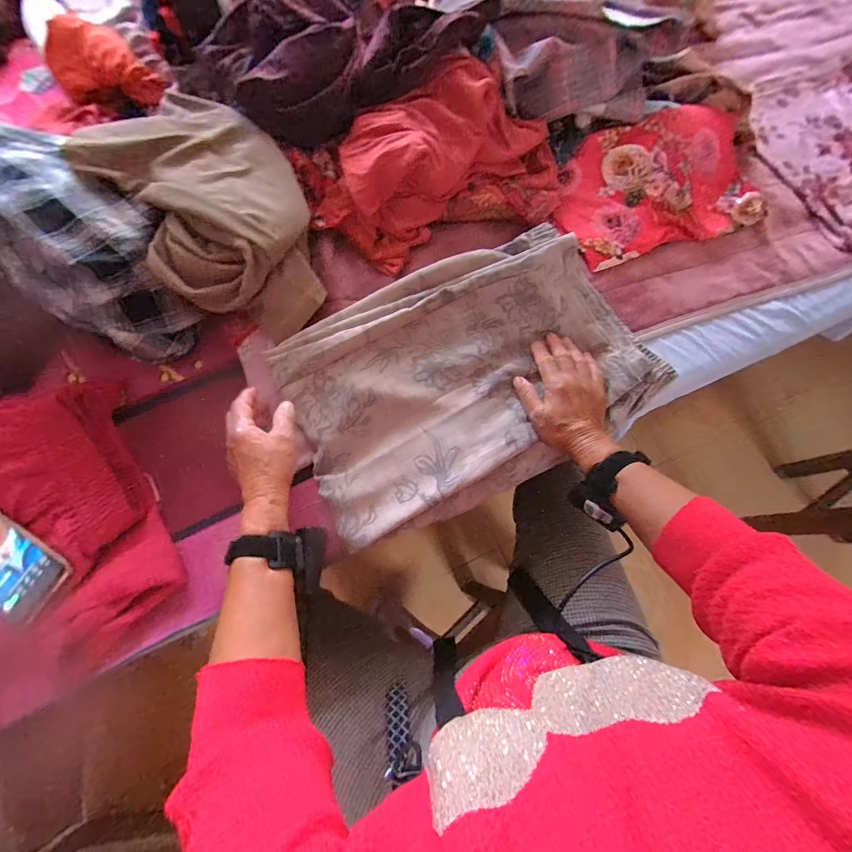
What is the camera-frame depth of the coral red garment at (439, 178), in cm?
56.3
